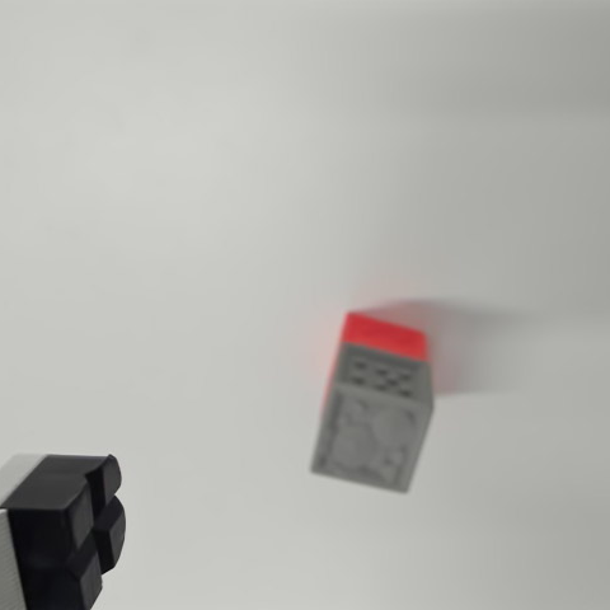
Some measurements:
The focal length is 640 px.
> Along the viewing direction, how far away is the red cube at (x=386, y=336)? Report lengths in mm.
406 millimeters
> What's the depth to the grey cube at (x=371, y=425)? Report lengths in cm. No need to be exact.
33 centimeters
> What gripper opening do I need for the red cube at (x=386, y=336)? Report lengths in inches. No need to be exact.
2 inches
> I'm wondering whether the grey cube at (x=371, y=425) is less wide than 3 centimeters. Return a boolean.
False
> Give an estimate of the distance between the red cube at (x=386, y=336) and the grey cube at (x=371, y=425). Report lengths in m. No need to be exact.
0.09 meters
